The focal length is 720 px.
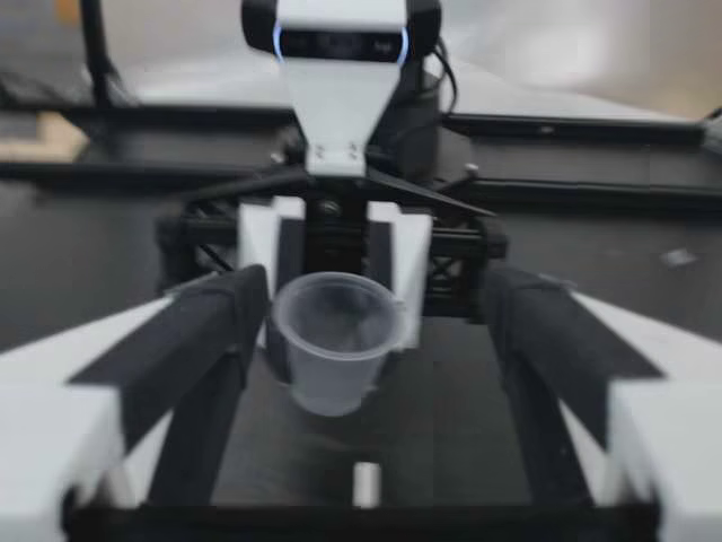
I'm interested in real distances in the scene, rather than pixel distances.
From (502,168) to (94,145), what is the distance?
444mm

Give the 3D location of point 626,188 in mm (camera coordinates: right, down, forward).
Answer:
(265, -92, 707)

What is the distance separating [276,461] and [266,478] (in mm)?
14

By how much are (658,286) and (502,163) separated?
0.246 m

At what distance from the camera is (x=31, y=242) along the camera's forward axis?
0.603m

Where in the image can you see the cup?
[333, 340]

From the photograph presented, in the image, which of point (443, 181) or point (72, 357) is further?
point (443, 181)

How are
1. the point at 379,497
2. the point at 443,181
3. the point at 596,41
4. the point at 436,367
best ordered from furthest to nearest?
the point at 596,41 > the point at 443,181 > the point at 436,367 > the point at 379,497

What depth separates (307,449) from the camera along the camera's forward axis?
42.0 cm

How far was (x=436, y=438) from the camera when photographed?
1.423 feet

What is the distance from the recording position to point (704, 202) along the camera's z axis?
2.318 feet

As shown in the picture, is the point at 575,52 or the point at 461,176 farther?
the point at 575,52

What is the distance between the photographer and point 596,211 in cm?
70.4

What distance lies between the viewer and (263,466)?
16.02 inches

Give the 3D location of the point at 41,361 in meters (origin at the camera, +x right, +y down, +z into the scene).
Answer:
(-0.033, 0.009, 0.076)

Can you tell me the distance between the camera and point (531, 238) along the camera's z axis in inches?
25.63

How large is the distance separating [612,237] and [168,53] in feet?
1.963

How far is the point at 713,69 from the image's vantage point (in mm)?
968
